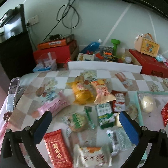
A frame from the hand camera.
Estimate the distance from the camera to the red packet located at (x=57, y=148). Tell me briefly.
14.0 cm or so.
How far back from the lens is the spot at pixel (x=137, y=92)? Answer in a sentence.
Its depth is about 22.7 cm.
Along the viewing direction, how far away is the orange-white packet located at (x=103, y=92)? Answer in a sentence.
That's 22.7 cm.
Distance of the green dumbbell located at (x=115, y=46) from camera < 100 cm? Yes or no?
yes
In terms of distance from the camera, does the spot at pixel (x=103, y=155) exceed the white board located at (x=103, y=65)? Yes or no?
no
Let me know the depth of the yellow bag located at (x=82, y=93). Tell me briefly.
Around 22.9 cm.
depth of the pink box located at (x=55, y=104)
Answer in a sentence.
The pink box located at (x=55, y=104) sits about 21.1 cm away.
